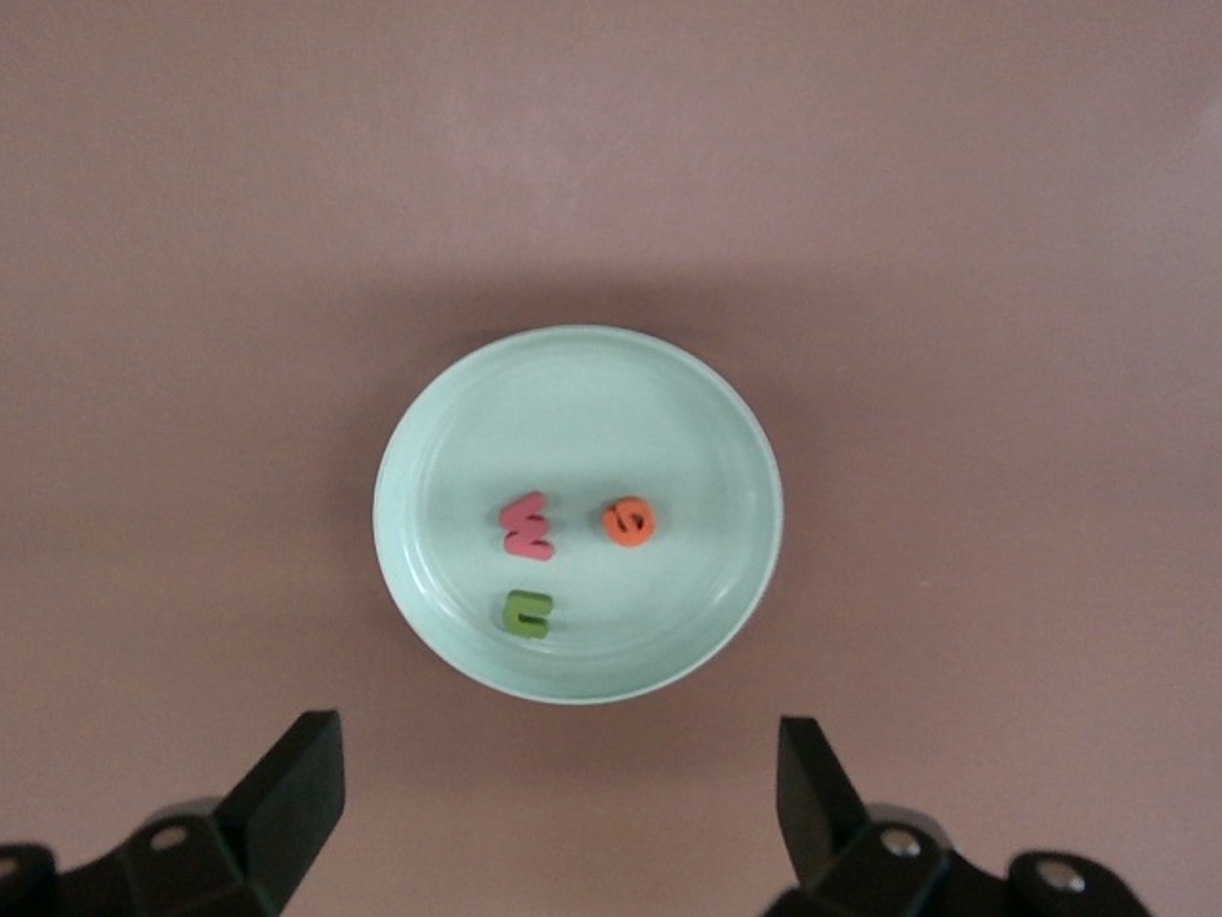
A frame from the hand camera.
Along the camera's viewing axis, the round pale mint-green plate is 37 cm out.
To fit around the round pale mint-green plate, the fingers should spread 20 cm.
